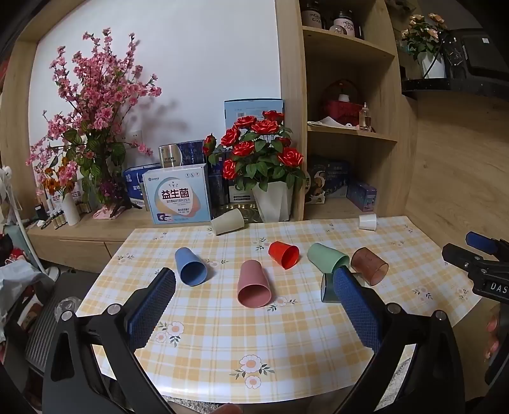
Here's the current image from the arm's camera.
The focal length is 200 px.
- If I'm facing the camera, should I look to my left or right of the green cup at pixel [327, 259] to find the blue cup at pixel [191, 269]?
- Right
- In the OpenGL convention, where the camera looks down the negative z axis, which object has a z value nearer to zero, the small white cup at pixel [366, 222] or the pink cup at pixel [250, 281]?
- The pink cup
- If someone looked at this image through the back of the sheet, on which side of the small white cup at pixel [366, 222] would they see the beige cup at pixel [232, 220], right or left?
- Right
- Trading the positions of the blue cup at pixel [191, 269] and the red cup at pixel [285, 253], which of them, the red cup at pixel [285, 253] or the blue cup at pixel [191, 269], moves to the right?
- The blue cup
- In a selfie-style mirrored version of this photo, is the small white cup at pixel [366, 222] on the right side?
- No
